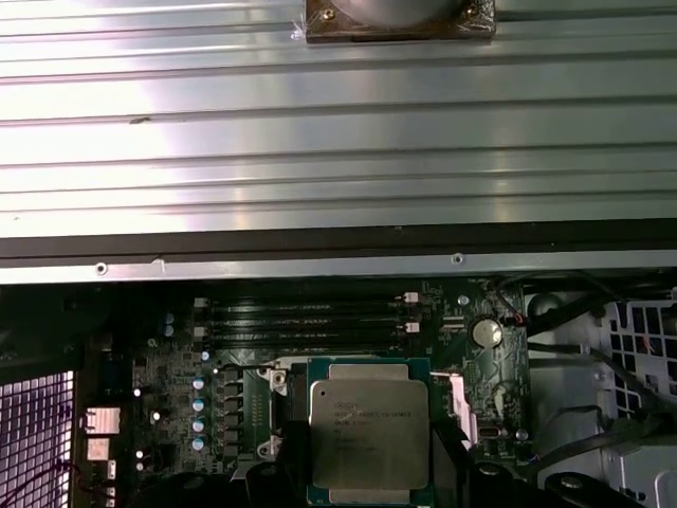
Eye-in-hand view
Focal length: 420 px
Query: How far is the cpu at x=368, y=432 located from point x=433, y=286 in millimeters? A rough figure will do. Leave out the unit.
Result: 178
Query: I'd like to know which is nearer the camera: point x=433, y=286 or the cpu at x=368, y=432.
Result: cpu at x=368, y=432
Query: between point x=645, y=301 and point x=369, y=402 which is further from camera
Result: point x=645, y=301
Query: Which is farther from the spot the photo was taken from, point x=598, y=247 or point x=193, y=463?
Result: point x=193, y=463
Query: I want to know how far point x=394, y=337 is from the camera. Give it in millimeters. A rough figure will do. Leave out the unit.
Result: 299
Query: I'd like to know the distance between point x=645, y=301 and point x=139, y=338. Give it in millimeters. A rough figure will do. Leave out the unit.
Result: 349
